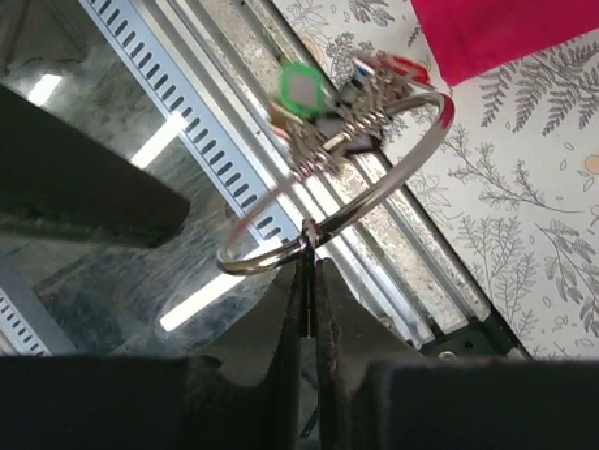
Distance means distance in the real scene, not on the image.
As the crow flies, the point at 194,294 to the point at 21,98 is 38cm.
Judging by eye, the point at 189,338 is 51cm from the camera.
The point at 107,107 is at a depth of 44cm.
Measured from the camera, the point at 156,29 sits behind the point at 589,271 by 6cm.
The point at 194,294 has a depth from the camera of 48cm.
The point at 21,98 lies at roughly 12cm from the camera.
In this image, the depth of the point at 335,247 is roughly 40cm.
